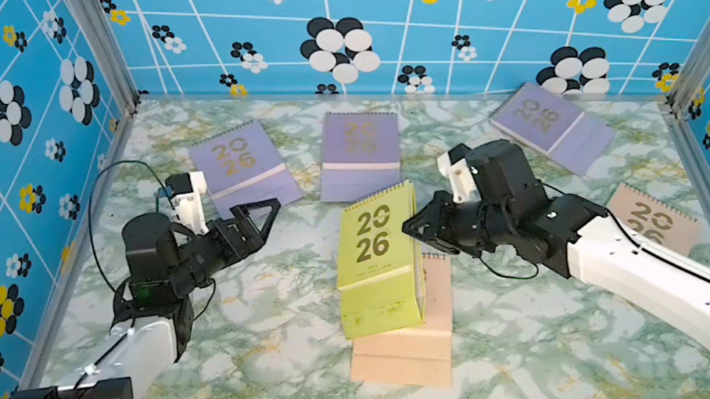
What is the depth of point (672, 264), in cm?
52.4
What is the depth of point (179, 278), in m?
0.732
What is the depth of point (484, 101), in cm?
124.1
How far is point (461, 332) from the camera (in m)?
0.908
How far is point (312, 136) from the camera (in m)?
1.165
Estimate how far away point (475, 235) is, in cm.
71.4
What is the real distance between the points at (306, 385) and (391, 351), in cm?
13.6
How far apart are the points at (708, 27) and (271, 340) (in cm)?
99.4
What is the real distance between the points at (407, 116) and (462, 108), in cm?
12.0
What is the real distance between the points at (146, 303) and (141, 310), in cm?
2.4
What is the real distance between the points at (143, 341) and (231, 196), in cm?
49.6
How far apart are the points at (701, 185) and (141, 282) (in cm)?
100.6
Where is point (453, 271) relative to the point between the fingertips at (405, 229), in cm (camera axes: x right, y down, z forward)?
9.0, 9.0, 13.7
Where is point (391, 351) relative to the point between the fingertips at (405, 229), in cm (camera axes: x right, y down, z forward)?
-1.8, 19.4, 5.2
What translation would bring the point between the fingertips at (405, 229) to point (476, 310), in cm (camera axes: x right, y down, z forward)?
12.2, 14.6, 10.6
